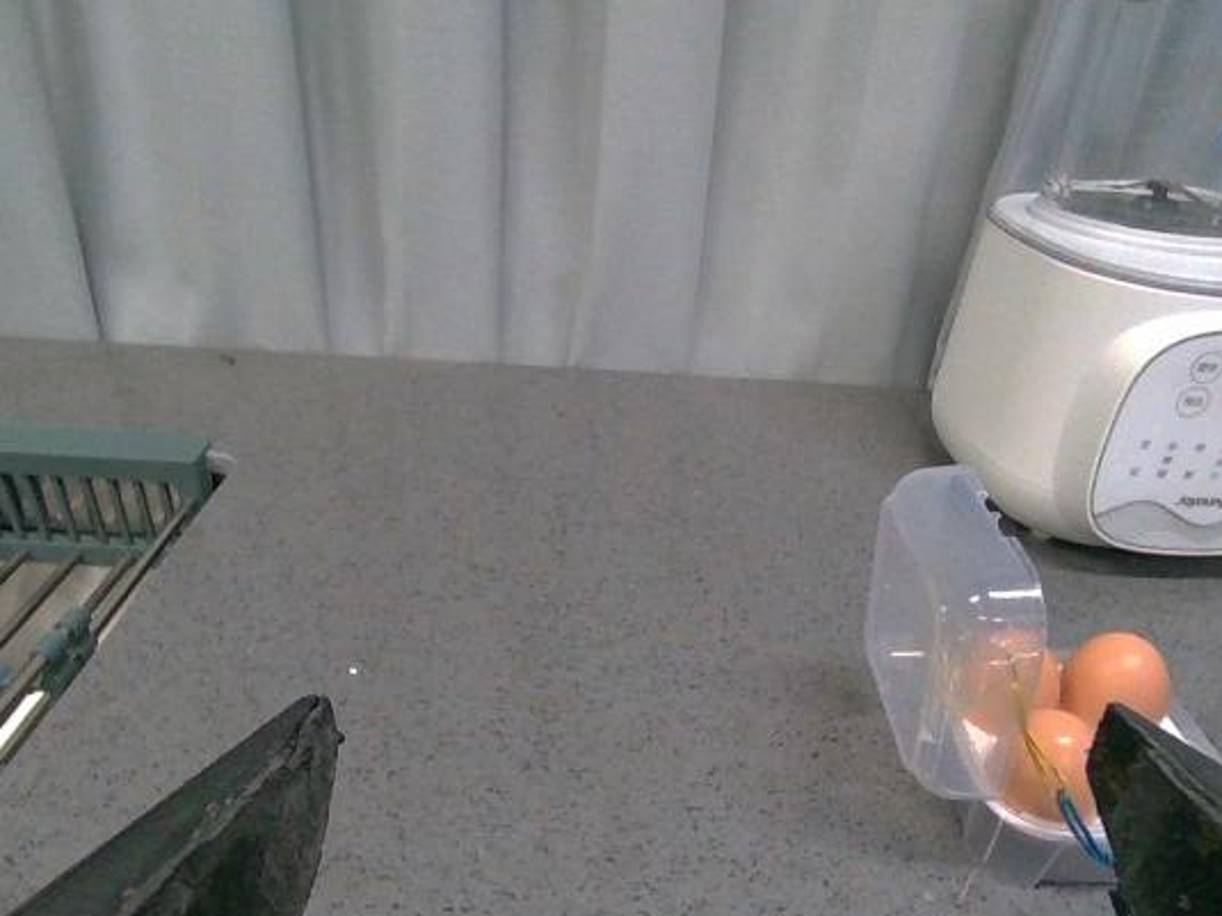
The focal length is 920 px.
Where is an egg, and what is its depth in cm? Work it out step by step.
Position in the image: (1115, 668)
Opposite edges: (1063, 680), (1170, 680)
Size in the image = 1170 - 1063 = 107 px
Actual size ≈ 4.3 cm
Depth = focal length * actual size / size in the image = 920 * 4.3 / 107 = 37.0 cm
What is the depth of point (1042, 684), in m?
0.356
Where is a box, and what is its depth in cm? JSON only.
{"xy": [974, 604], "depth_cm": 29.8}
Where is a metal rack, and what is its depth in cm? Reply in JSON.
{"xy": [30, 531], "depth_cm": 61.2}
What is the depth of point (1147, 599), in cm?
51.7
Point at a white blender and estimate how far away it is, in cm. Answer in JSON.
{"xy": [1140, 387], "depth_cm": 46.3}
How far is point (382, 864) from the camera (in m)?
0.334
